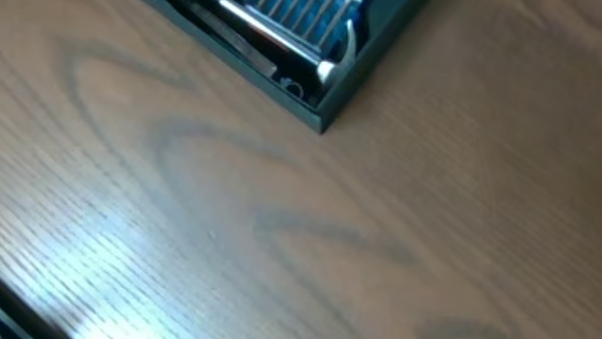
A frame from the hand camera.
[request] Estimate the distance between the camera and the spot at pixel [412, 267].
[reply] Approx. 400 mm
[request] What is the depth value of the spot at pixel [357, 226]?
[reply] Approx. 403 mm
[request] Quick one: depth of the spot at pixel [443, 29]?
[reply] Approx. 411 mm
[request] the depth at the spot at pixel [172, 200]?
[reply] Approx. 407 mm
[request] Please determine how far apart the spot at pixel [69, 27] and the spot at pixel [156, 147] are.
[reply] Approx. 114 mm
